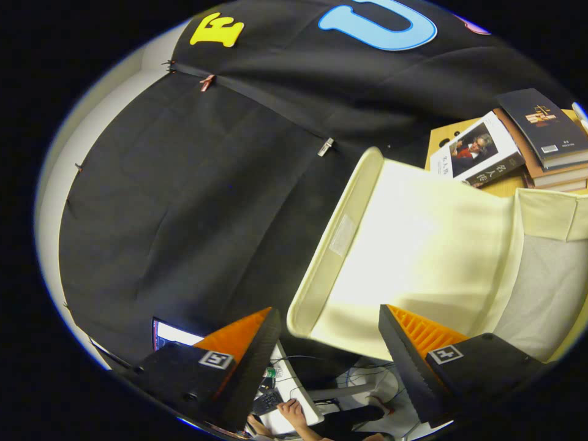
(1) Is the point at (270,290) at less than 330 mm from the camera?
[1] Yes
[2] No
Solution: [2]
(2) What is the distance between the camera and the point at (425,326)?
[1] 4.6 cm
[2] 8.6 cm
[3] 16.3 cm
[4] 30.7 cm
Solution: [2]
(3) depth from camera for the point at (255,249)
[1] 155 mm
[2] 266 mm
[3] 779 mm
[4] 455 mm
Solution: [3]
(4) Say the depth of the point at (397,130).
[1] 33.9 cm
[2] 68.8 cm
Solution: [2]
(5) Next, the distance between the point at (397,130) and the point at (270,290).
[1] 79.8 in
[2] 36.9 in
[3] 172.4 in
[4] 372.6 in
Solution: [2]
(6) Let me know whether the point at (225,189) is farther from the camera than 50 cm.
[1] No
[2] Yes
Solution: [2]
